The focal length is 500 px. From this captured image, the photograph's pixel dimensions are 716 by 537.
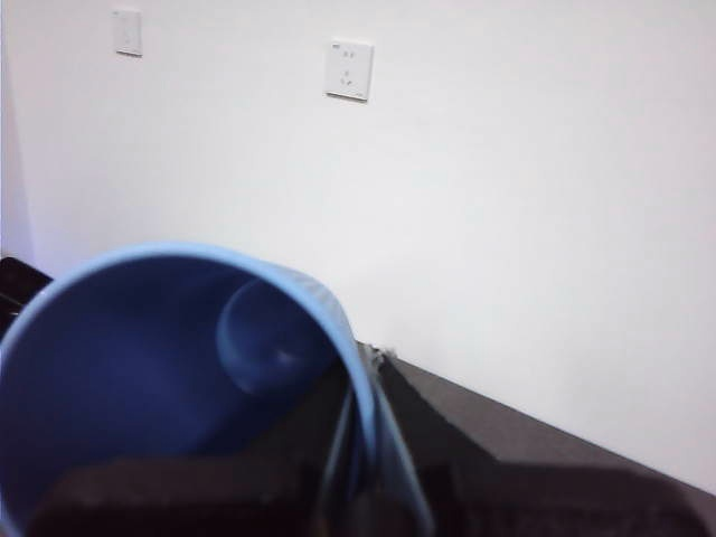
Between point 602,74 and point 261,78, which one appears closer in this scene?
point 602,74

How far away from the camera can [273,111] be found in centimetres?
93.1

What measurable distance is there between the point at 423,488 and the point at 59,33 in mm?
1314

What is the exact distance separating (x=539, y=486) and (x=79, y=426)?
125mm

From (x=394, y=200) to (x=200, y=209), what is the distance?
0.451 metres

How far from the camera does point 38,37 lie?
1.112 meters

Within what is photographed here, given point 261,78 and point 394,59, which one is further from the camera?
point 261,78

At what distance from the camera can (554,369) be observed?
85.6 cm

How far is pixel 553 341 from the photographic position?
0.841 m

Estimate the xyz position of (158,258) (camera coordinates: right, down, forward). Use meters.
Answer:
(-0.051, -0.002, 0.124)

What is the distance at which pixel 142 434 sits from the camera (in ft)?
0.501

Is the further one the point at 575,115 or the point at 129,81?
the point at 129,81

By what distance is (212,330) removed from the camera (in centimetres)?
19.5

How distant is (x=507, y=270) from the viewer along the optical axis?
839 mm

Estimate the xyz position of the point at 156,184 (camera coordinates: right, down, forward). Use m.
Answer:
(-0.462, -0.182, 1.110)

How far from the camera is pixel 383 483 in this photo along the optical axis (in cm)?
9.8

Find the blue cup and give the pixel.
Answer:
(169,382)

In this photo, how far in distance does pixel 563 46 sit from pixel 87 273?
28.90 inches
